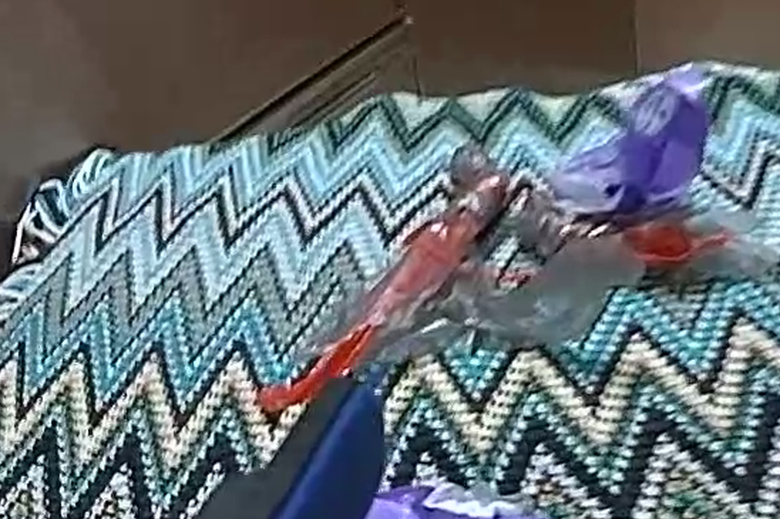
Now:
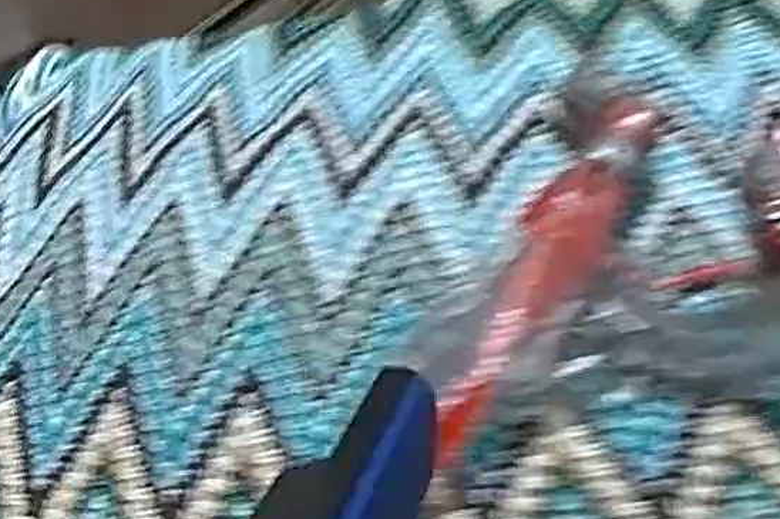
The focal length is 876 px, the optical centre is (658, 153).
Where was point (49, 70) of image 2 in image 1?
[100, 166]
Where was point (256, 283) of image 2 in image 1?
[246, 293]
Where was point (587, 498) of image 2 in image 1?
[434, 402]
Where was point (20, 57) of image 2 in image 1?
[77, 157]
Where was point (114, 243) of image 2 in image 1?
[152, 274]
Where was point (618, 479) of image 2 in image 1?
[455, 392]
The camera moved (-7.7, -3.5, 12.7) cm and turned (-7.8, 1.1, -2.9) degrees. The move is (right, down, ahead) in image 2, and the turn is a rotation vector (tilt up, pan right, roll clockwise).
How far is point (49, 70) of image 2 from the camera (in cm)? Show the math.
Same point in image 1: (100, 166)
Lens distortion: too large to triangulate
Estimated depth ≈ 32.2 cm
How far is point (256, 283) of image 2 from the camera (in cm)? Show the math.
Same point in image 1: (246, 293)
Lens distortion: too large to triangulate
Estimated depth ≈ 24.2 cm
